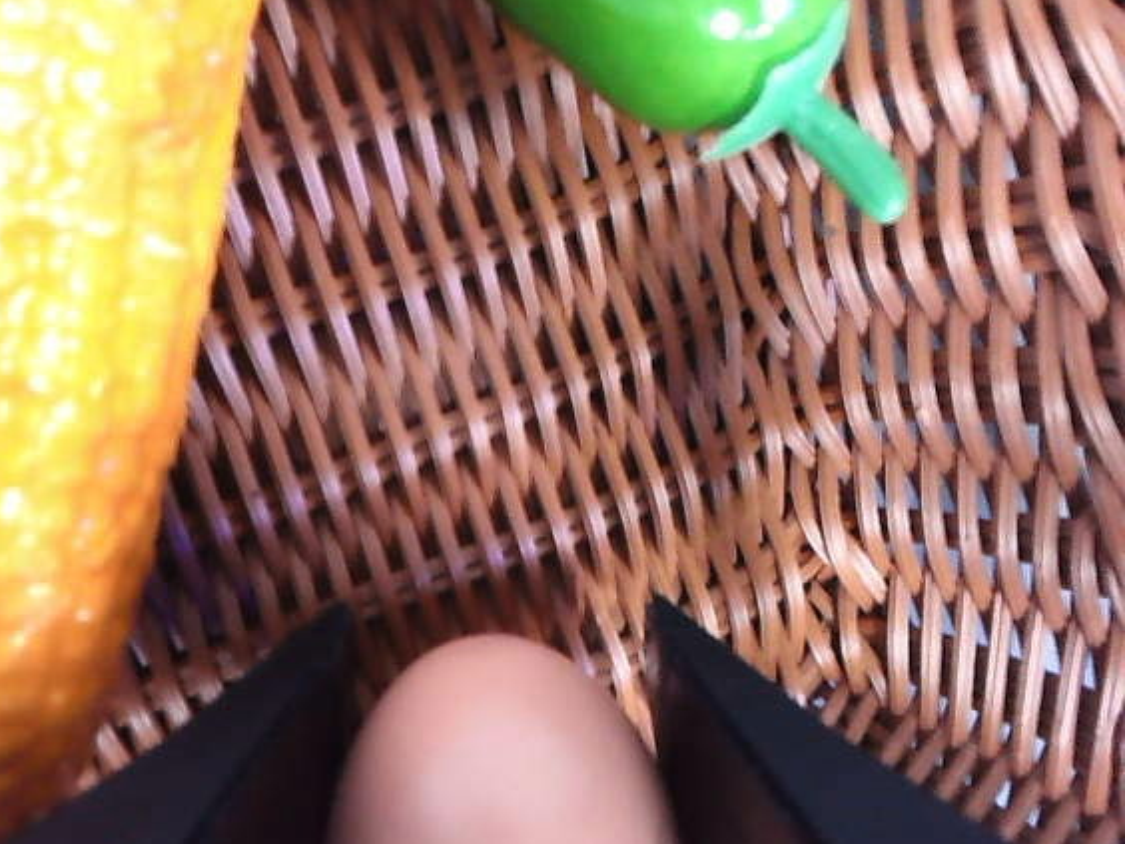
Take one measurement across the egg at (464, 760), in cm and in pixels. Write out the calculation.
Real size ≈ 3.4 cm
Endpoints: (348, 760), (651, 760)
Size in the image = 651 - 348 = 303 px
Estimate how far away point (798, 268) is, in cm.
13.3
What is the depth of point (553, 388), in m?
0.136
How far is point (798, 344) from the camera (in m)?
0.136
